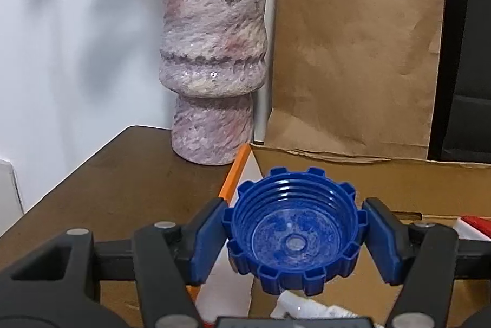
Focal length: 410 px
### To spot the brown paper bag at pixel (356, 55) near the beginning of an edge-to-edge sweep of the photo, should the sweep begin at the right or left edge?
right

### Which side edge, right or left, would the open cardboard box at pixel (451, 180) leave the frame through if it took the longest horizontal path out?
left

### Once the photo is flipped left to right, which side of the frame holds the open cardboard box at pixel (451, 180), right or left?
left

